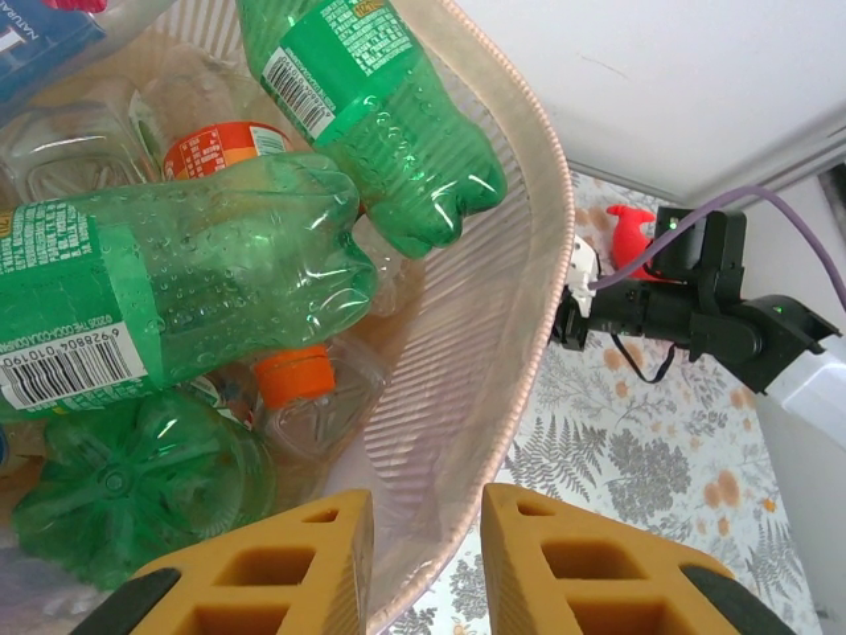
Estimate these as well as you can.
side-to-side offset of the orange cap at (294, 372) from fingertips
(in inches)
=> left: 2 inches
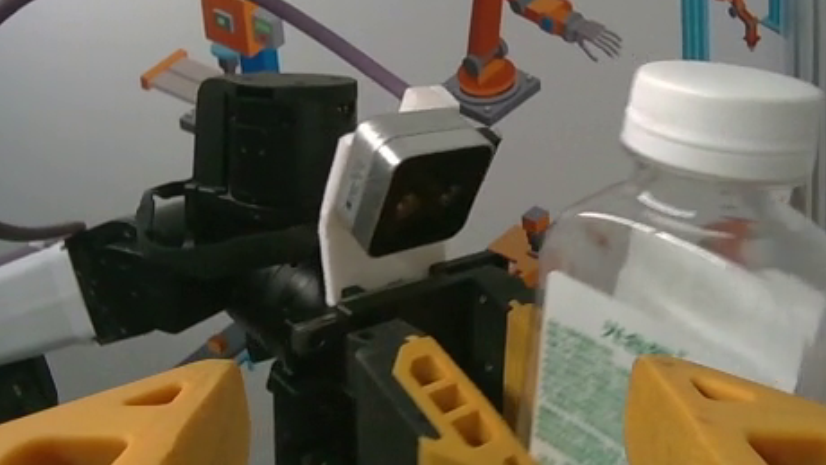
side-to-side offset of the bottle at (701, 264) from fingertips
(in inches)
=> right: 2 inches
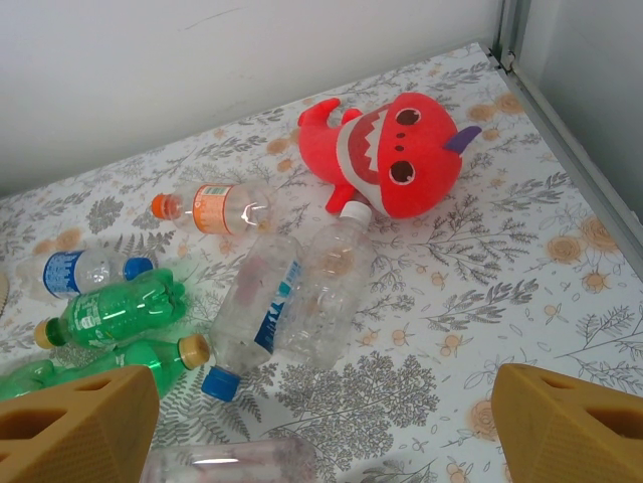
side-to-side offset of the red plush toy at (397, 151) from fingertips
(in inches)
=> right: 3 inches
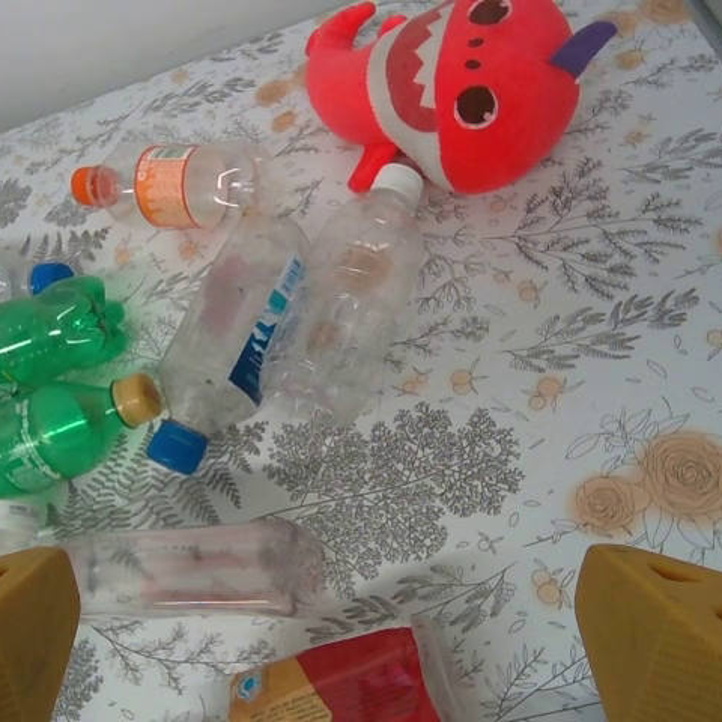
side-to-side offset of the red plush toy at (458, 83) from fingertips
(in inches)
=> right: 3 inches
